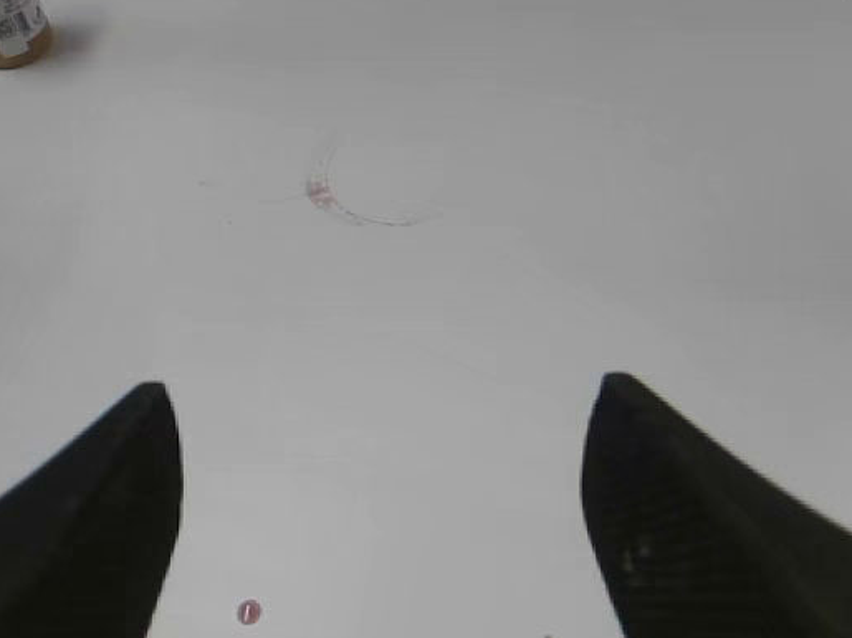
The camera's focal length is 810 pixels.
Measured only along the gripper's pointing direction, how far away from the fingertips is the small red droplet at [248, 612], in millimeters? Number only. 134
right shift needed to reach the small red droplet at [248, 612]? No.
Vertical misalignment, gripper frame, to the small red droplet at [248, 612]: how much and which way, in millimeters? Number only. Positive means down. +174
